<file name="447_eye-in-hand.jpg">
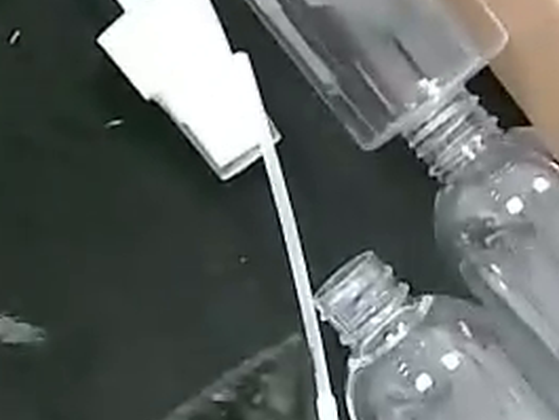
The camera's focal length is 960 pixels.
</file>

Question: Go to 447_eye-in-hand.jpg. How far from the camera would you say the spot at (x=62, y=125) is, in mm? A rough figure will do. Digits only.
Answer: 228

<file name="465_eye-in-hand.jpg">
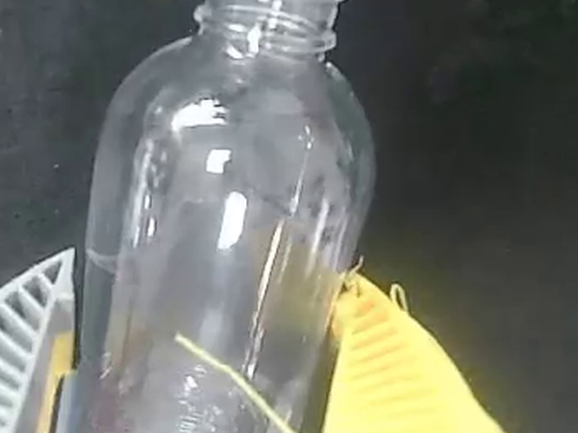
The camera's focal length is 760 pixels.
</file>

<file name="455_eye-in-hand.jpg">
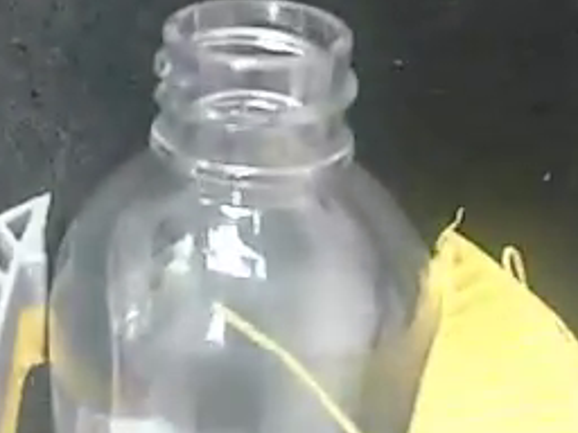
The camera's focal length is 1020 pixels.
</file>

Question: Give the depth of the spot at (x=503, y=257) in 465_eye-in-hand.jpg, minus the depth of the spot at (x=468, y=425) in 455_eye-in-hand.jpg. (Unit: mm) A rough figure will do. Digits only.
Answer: 54

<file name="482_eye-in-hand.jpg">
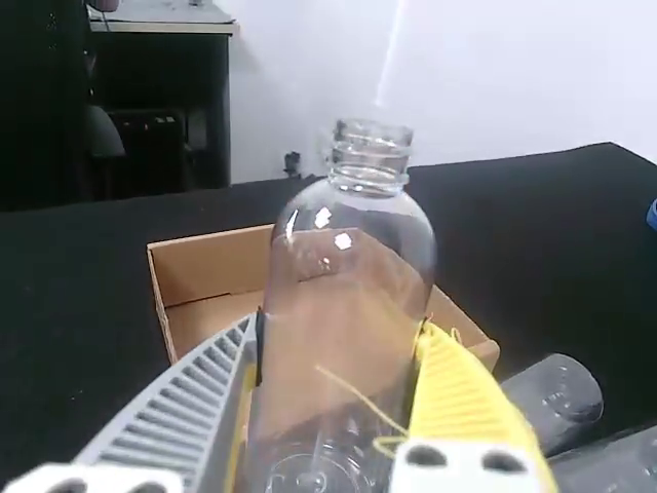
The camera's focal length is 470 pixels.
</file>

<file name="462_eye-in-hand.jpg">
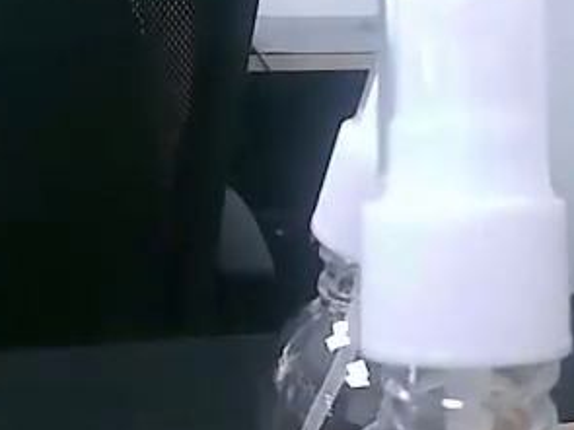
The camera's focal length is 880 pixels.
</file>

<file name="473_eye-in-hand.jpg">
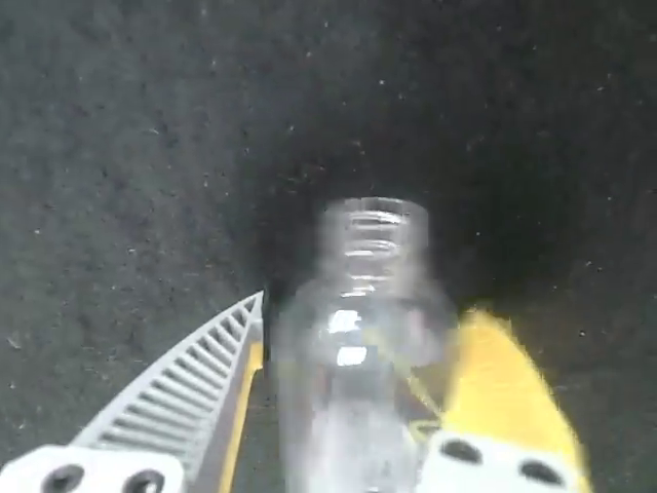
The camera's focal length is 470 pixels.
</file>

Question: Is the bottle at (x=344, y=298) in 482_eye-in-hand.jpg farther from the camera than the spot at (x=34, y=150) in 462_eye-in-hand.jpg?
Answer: no

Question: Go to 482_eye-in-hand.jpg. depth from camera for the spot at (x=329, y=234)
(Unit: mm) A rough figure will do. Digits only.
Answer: 102

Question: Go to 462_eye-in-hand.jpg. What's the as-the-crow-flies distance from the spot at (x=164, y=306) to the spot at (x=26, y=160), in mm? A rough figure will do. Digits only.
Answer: 143

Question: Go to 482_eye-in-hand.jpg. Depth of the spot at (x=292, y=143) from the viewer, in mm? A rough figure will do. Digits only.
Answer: 1699

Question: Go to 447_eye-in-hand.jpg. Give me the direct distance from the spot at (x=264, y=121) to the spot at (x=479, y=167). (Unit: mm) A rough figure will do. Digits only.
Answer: 49

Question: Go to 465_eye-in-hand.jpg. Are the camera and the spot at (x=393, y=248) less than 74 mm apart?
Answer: no

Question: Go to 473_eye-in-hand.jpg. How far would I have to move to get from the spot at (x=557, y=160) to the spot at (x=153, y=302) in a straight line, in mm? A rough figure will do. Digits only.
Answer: 106

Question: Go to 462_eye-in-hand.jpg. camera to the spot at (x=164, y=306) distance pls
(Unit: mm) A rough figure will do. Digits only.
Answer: 658

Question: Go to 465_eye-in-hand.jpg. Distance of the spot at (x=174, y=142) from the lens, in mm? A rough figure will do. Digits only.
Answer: 100

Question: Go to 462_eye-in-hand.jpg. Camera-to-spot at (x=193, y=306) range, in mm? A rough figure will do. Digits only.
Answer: 667

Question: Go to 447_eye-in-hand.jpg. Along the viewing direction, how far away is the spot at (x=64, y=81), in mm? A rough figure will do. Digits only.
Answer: 229

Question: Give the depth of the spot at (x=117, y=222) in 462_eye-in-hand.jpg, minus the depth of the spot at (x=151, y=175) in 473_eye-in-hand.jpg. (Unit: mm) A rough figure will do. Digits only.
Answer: 512

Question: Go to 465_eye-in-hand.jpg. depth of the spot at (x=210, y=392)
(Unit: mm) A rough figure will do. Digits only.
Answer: 107

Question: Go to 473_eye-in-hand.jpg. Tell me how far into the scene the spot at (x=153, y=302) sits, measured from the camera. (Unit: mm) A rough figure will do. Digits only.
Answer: 124

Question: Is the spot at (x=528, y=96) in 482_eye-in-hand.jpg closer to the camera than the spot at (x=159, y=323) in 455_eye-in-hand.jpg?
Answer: no

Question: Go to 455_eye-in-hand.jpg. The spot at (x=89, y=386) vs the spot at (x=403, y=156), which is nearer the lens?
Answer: spot at (x=89, y=386)

